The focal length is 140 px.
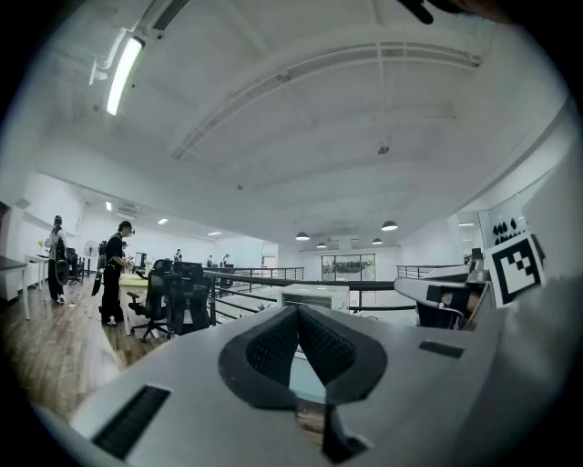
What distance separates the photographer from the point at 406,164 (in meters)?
2.484

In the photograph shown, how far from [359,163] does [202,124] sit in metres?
3.239

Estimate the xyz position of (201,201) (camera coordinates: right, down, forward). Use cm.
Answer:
(-213.6, -84.4, 281.5)

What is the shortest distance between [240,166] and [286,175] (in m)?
1.171

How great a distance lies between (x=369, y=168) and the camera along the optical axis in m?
2.854

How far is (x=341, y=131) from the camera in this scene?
6.799ft

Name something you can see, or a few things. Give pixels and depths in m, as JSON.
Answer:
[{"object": "oven", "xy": [314, 296], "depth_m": 0.744}]

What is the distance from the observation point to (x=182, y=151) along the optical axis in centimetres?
210.3

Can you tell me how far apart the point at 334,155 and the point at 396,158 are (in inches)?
56.44

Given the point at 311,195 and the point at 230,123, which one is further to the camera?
the point at 311,195

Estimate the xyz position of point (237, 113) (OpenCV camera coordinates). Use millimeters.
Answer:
(-861, -1902, 1605)

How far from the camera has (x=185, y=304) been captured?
110.0 centimetres

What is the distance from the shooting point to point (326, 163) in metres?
2.912

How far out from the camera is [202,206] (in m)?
2.837

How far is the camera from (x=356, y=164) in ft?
9.271

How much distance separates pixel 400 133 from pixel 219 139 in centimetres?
343.9

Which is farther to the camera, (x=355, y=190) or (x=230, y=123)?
(x=355, y=190)
